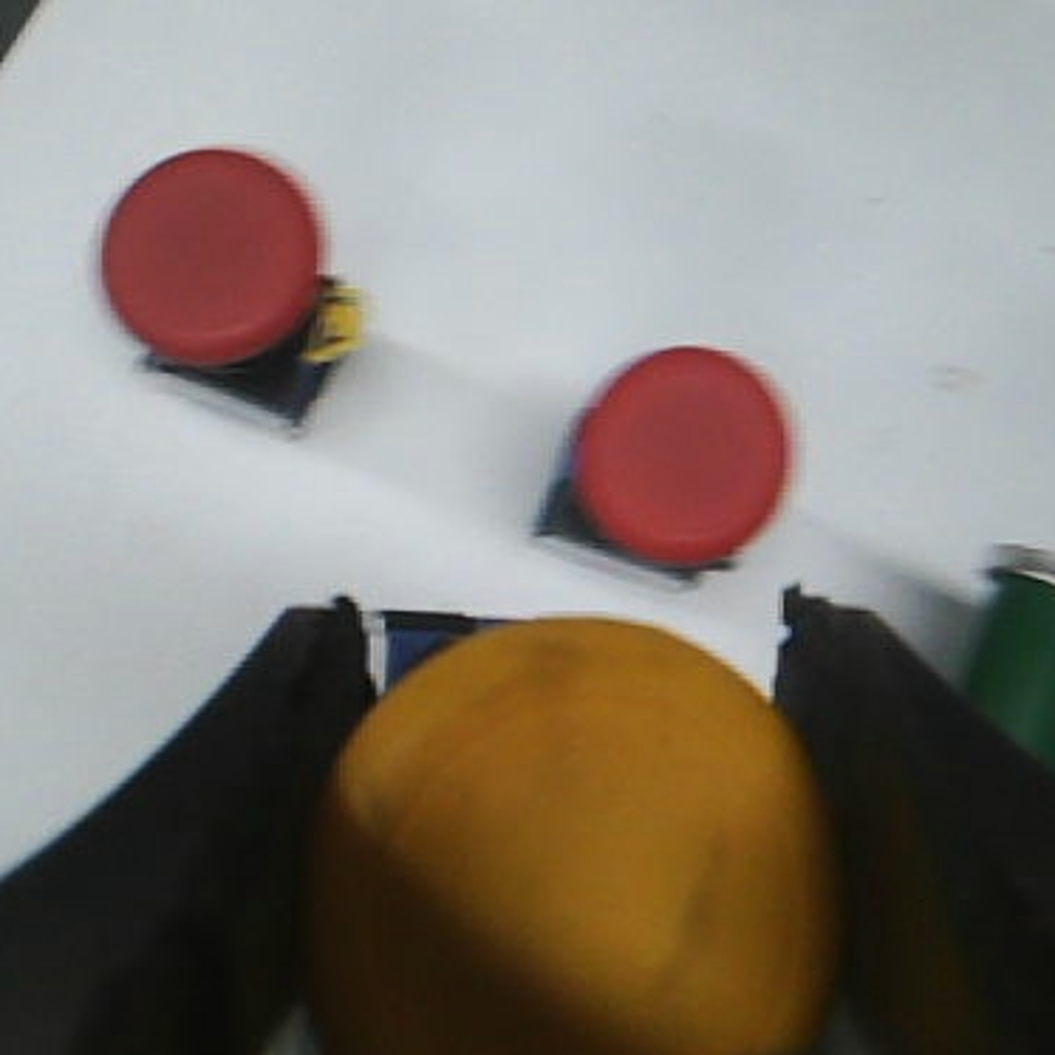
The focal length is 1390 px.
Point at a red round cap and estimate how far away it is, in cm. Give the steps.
Location: (213, 247)
Edges: (103, 257), (321, 257)
Span in pixels = 321 - 103 = 218 px
Physical span ≈ 3.6 cm
Distance = focal length × physical span / span in pixels = 1390 × 3.6 / 218 = 23.0 cm
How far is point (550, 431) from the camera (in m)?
0.313
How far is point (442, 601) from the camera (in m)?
0.302
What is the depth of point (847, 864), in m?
0.095
